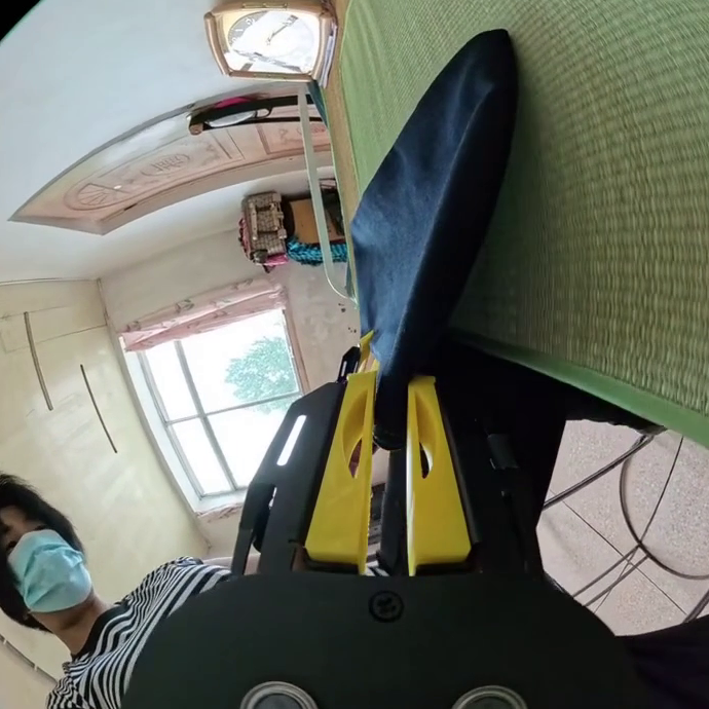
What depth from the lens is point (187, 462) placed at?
3234 millimetres

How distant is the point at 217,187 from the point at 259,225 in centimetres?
41.1

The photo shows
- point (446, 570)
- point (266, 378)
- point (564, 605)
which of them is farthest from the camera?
point (266, 378)

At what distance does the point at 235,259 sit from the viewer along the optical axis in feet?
8.411

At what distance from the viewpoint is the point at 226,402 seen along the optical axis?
10.089 ft

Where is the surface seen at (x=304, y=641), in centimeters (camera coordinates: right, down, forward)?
(-1.0, 4.9, 3.4)

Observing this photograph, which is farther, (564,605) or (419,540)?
(419,540)

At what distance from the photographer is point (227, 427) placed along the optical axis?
10.382ft

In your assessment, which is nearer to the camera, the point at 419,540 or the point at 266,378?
the point at 419,540

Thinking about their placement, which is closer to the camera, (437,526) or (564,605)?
(564,605)

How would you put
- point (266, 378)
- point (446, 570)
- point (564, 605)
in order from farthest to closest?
point (266, 378)
point (446, 570)
point (564, 605)

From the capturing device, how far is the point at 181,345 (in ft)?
9.298

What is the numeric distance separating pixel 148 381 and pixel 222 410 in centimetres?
97.9

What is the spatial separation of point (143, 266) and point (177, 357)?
1026mm

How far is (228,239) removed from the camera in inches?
98.65

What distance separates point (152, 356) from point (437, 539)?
361.8cm

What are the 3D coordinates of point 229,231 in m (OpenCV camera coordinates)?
(-1.181, -1.165, 2.489)

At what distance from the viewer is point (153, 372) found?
2898 mm

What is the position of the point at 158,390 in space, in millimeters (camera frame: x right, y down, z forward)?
(-2311, 361, 2961)

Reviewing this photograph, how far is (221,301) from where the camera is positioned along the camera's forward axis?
8.364ft

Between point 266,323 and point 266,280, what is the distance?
1.520ft

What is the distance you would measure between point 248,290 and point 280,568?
2.764 meters

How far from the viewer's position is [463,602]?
0.037 meters
